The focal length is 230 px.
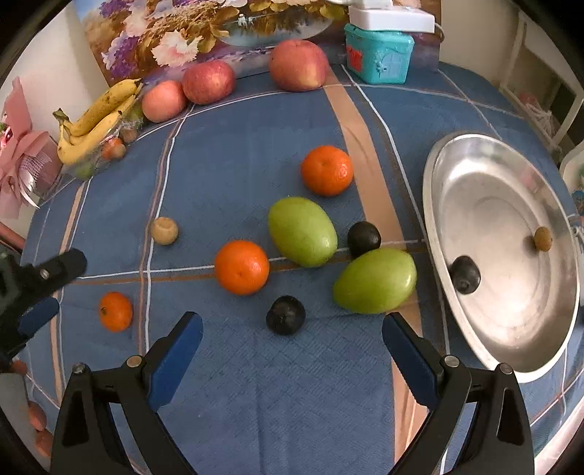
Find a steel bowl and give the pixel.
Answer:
(511, 329)

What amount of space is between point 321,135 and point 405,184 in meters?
0.092

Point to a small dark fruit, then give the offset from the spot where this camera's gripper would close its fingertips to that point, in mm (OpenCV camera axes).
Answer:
[285, 314], offset (-5, 2, 3)

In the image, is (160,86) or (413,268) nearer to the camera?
(413,268)

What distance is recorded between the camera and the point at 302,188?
180mm

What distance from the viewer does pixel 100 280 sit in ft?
0.602

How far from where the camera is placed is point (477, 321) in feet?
0.400

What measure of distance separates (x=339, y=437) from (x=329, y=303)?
10.1 centimetres

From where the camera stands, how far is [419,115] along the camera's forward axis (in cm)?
19.4

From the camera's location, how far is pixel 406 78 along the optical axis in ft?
0.766

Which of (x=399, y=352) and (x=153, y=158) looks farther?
(x=153, y=158)

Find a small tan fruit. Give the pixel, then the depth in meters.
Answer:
(164, 230), 0.170 meters

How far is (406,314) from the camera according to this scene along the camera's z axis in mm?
137

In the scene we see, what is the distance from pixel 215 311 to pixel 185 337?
74 mm

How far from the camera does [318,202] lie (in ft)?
0.573

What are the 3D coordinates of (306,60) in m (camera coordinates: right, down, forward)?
(0.017, -0.223, 0.191)

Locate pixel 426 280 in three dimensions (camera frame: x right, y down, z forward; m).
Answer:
(0.100, 0.022, 0.143)

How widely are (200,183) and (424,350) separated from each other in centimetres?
22.0

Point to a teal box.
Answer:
(377, 53)

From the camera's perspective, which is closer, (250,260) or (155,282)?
(250,260)

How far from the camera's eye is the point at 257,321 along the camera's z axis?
0.151 m
